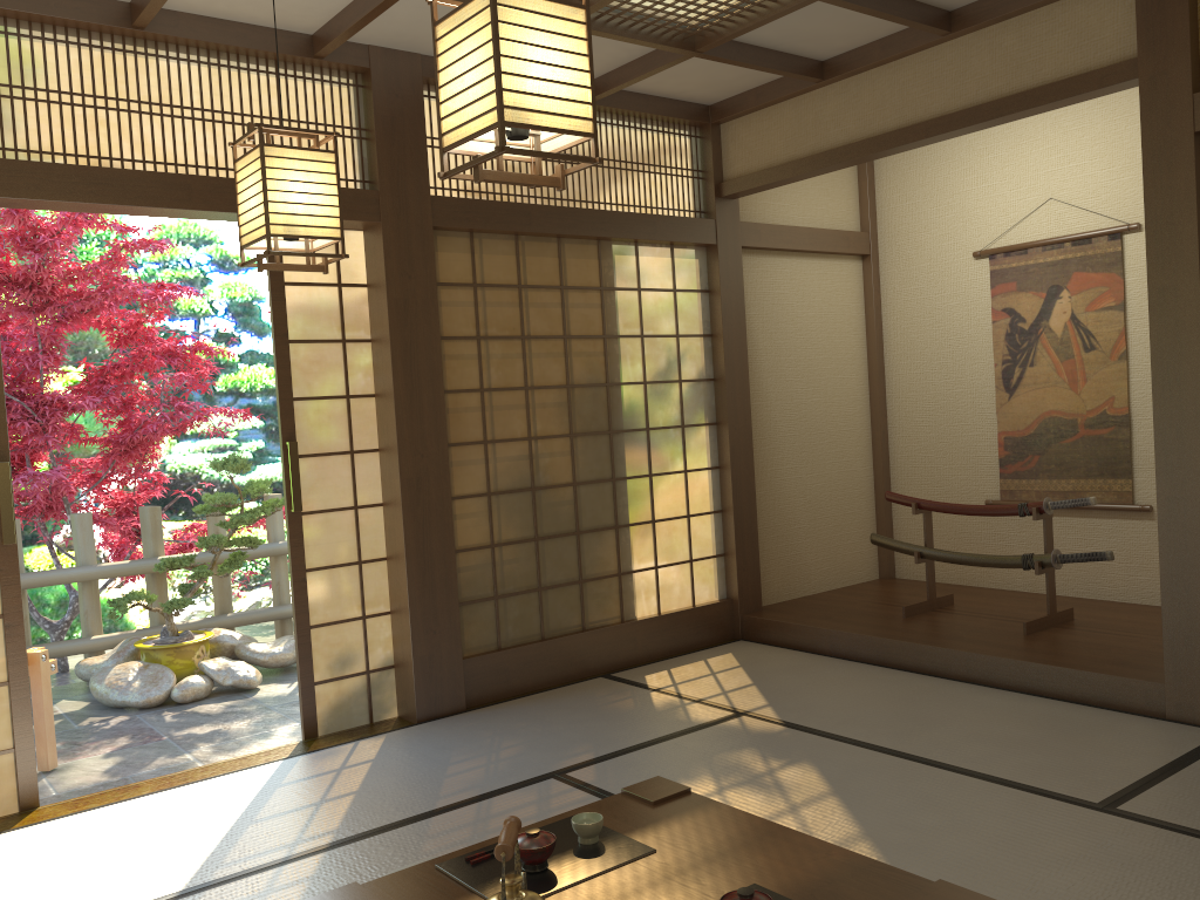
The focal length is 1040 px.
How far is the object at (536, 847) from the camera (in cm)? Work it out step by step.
Edges: (536, 827), (536, 872)
Physical span ≈ 9.8 cm
Apparent span = 872 - 827 = 45 px
Depth = focal length * physical span / apparent span = 1040 * 9.8 / 45 = 226.5 cm
